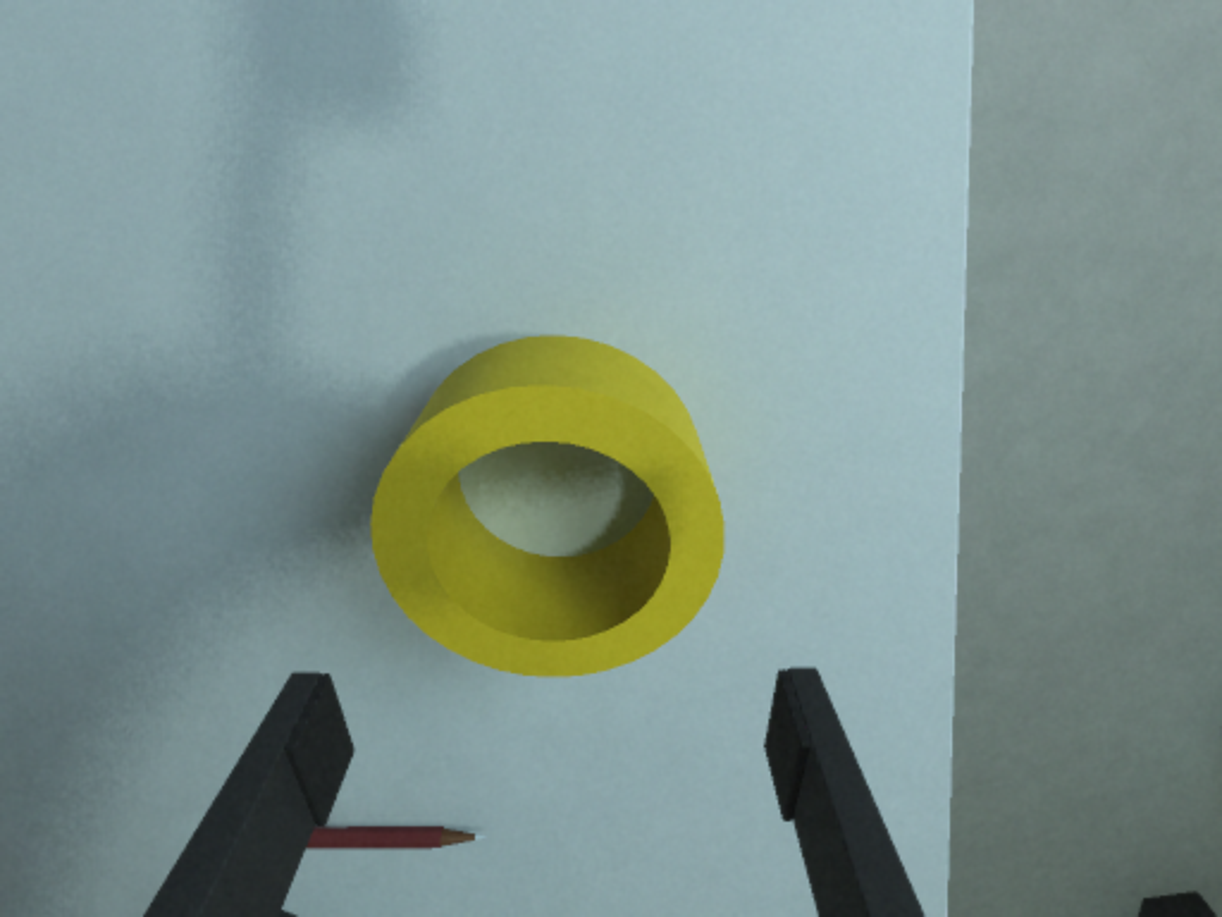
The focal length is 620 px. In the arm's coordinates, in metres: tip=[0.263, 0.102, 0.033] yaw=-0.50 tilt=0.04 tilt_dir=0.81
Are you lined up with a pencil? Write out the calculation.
Pencil: pixel (387, 837)
Spot straight below the gripper: (577, 432)
Offset right in the image ≈ -0.106 m
Offset up in the image ≈ -0.231 m
Image right, in the arm's axes = (cos(yaw), sin(yaw)) = (cos(-0.50), sin(-0.50)) = (0.878, -0.479)
Image up, in the arm's axes = (-sin(yaw), cos(yaw)) = (0.479, 0.878)
Move = offset right * image right + offset up * image up = -0.106 * (0.878, -0.479) + (-0.231) * (0.479, 0.878) = (-0.204, -0.152) m
Goal = tip + move = (0.263, 0.102) + (-0.204, -0.152) = (0.059, -0.050) m
Length of the move = sqrt((-0.204)^2 + (-0.152)^2) = 0.254 m
Lined up (within 0.02 m)? 0.254 >= 0.02, so no
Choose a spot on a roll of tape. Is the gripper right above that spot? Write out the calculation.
Roll of tape: pixel (531, 591)
Spot straight below the gripper: (577, 432)
Offset right in the image ≈ -0.018 m
Offset up in the image ≈ -0.054 m
Image right, in the arm's axes = (cos(yaw), sin(yaw)) = (cos(-0.50), sin(-0.50)) = (0.878, -0.479)
Image up, in the arm's axes = (-sin(yaw), cos(yaw)) = (0.479, 0.878)
Move = offset right * image right + offset up * image up = -0.018 * (0.878, -0.479) + (-0.054) * (0.479, 0.878) = (-0.042, -0.039) m
Goal = tip + move = (0.263, 0.102) + (-0.042, -0.039) = (0.221, 0.063) m
Length of the move = sqrt((-0.042)^2 + (-0.039)^2) = 0.057 m
Lined up (within 0.02 m)? 0.057 >= 0.02, so no
